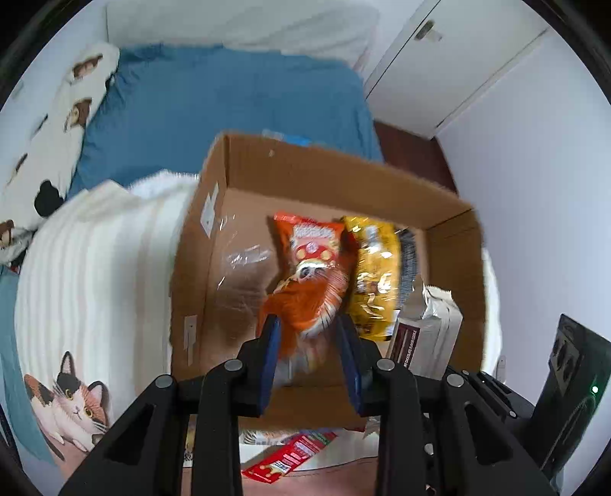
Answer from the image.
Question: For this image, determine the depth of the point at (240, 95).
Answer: 68.8cm.

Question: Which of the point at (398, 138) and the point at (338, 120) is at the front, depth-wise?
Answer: The point at (338, 120).

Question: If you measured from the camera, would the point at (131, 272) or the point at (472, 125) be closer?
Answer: The point at (131, 272).

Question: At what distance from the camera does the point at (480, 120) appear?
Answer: 123.5cm.

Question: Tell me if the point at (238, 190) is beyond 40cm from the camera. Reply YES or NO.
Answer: NO.

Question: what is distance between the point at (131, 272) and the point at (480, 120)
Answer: 218.1cm.

